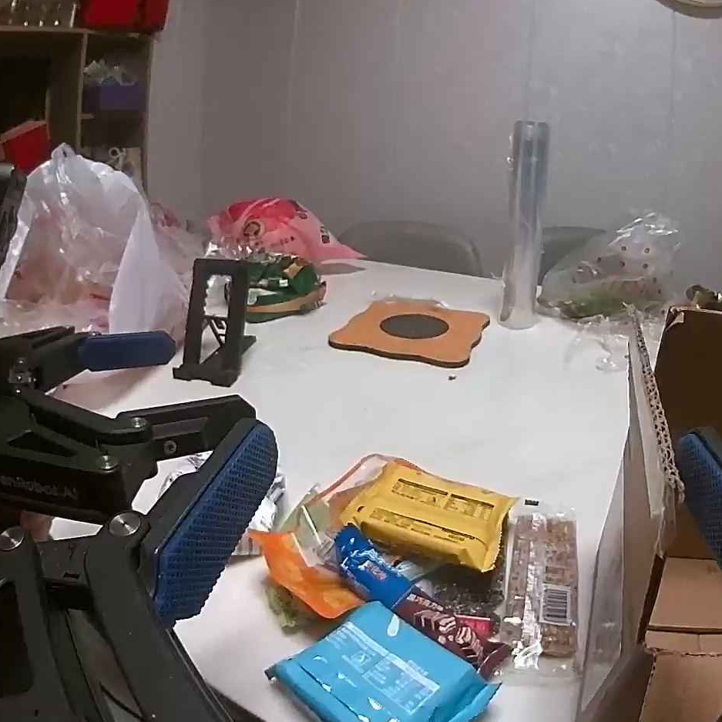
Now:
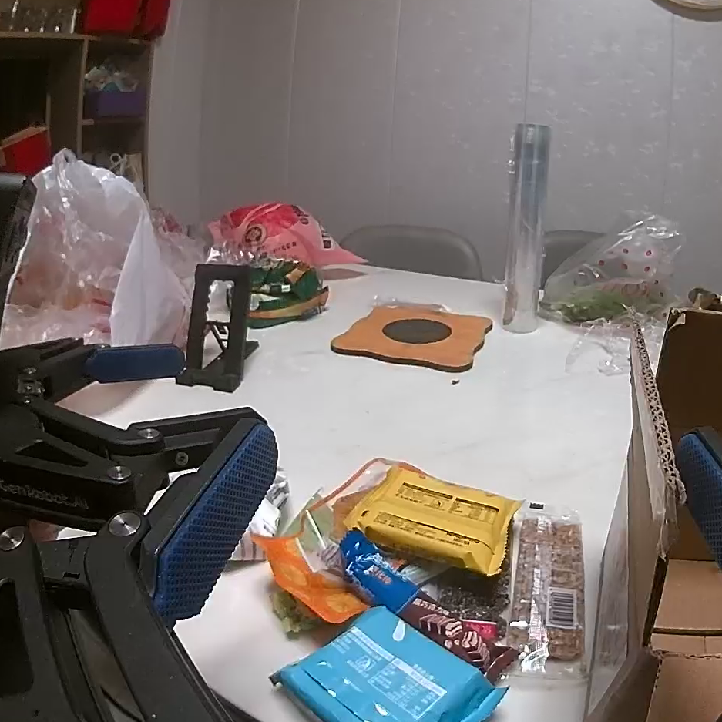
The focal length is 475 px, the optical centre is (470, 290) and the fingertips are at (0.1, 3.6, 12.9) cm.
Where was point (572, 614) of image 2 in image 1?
[566, 611]
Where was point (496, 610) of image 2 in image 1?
[491, 606]
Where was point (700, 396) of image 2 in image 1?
[698, 395]
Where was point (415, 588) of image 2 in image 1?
[410, 584]
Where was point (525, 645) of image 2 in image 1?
[518, 641]
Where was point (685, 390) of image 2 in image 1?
[683, 389]
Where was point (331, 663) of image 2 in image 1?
[326, 657]
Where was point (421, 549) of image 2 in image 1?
[417, 545]
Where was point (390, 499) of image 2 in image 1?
[386, 495]
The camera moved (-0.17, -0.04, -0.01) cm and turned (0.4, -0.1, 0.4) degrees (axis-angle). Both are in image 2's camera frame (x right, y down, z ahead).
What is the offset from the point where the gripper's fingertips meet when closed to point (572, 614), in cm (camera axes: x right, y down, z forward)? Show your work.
Same point in image 1: (566, 611)
Lens distortion: too large to triangulate
Estimated depth ~ 22.6 cm
Right of the camera ~ 6.0 cm
Down from the camera ~ 18.9 cm
From the fingertips = (right, down, depth) - fingertips = (6.0, 18.9, 22.6) - (0.1, 3.6, 12.9) = (5.9, 15.3, 9.7) cm
Is that point where the fingertips would close? no
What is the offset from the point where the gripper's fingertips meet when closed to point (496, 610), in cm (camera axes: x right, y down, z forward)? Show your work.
Same point in image 1: (491, 606)
Lens distortion: too large to triangulate
Estimated depth ~ 23.0 cm
Right of the camera ~ 1.5 cm
Down from the camera ~ 18.6 cm
From the fingertips = (right, down, depth) - fingertips = (1.5, 18.6, 23.0) - (0.1, 3.6, 12.9) = (1.4, 15.0, 10.1) cm
Is that point where the fingertips would close? no
